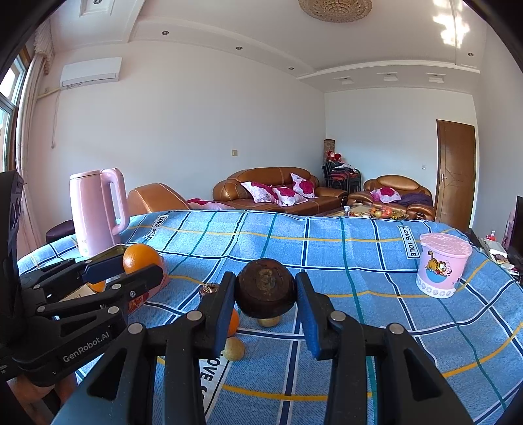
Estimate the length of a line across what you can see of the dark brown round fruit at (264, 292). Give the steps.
True size ≈ 3.6 cm
Edge pixels: (263, 258), (266, 318)
Apparent size = √((266 − 263)² + (318 − 258)²) = 60 px
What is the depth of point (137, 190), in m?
1.24
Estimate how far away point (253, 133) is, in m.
2.96
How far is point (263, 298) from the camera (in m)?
0.10
